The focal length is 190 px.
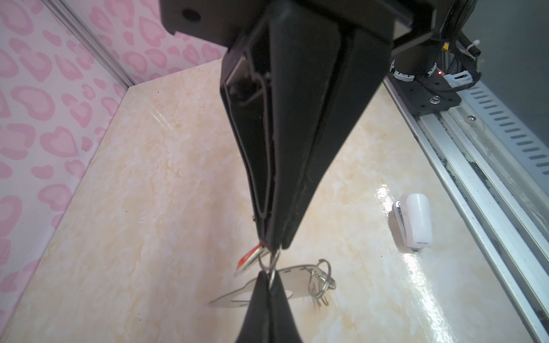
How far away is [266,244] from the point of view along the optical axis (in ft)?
0.280

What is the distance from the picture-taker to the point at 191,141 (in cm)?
43.3

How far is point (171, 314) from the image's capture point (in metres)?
0.267

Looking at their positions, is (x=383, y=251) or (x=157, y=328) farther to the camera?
(x=157, y=328)

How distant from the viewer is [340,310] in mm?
223

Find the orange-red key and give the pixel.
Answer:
(248, 259)

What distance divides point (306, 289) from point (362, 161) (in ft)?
0.649

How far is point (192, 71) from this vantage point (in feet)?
1.933

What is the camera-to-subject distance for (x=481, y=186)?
9.83 inches

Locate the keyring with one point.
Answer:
[294,277]

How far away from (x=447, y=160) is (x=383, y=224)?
136mm

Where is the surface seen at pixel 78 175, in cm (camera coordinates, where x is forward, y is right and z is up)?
(49.0, -48.1, -0.9)

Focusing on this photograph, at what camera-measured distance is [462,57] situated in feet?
1.105

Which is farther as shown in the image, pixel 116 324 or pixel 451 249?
pixel 116 324

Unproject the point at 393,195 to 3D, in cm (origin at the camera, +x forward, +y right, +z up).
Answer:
(27.1, 17.8, -3.2)

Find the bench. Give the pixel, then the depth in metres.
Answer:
(133, 193), 0.399 metres

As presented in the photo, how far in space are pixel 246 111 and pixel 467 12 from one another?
35.6 cm

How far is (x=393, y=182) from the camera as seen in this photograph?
279 mm

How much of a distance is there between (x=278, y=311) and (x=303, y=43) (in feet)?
0.264

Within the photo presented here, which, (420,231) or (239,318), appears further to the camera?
(239,318)
